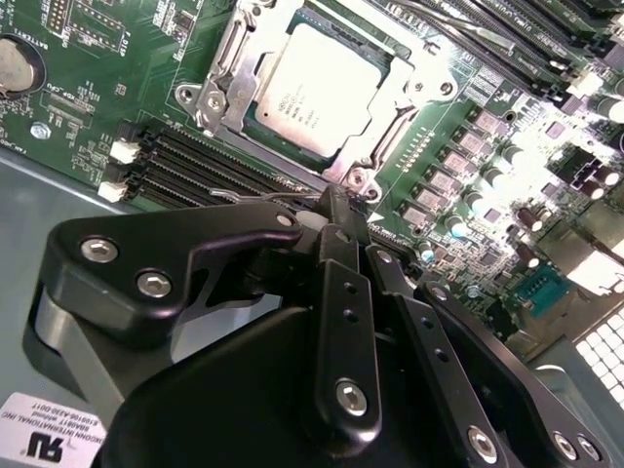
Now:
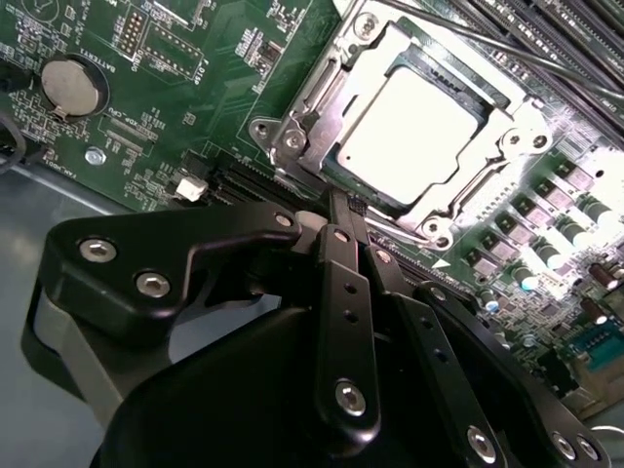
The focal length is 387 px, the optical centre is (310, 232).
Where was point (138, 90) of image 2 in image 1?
[71, 65]
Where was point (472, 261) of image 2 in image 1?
[402, 212]
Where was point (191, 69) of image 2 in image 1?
[116, 42]
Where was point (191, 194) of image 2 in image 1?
[123, 156]
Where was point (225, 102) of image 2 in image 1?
[151, 71]
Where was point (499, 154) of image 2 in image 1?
[410, 103]
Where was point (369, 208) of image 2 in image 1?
[297, 165]
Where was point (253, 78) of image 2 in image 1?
[172, 46]
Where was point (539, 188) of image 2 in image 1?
[455, 135]
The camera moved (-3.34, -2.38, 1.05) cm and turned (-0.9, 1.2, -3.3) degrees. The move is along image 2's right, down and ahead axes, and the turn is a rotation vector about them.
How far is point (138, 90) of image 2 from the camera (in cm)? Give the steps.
Match in image 1: (71, 65)
Lens distortion: small
Without the rotation = (71, 65) rotated by (0.9, -1.2, 3.3) degrees = (68, 41)
Disparity in x = 68 - 138 = -70 px
Pixels from centre = 68 - 310 = -242 px
Depth = (focal length * move right - pixels from centre * move ahead) / disparity = (387 * (-3.34) - (-242) * 1.05) / (-70) = (-1292.58 - (-254.1)) / (-70) = -1038.48 / (-70) = 14.8 cm
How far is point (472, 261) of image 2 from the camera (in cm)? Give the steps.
Match in image 1: (402, 212)
Lens distortion: small
Without the rotation = (402, 212) rotated by (0.9, -1.2, 3.3) degrees = (395, 211)
Disparity in x = 395 - 472 = -77 px
Pixels from centre = 395 - 310 = 85 px
Depth = (focal length * move right - pixels from centre * move ahead) / disparity = (387 * (-3.34) - 85 * 1.05) / (-77) = (-1292.58 - 89.25) / (-77) = -1381.83 / (-77) = 17.9 cm
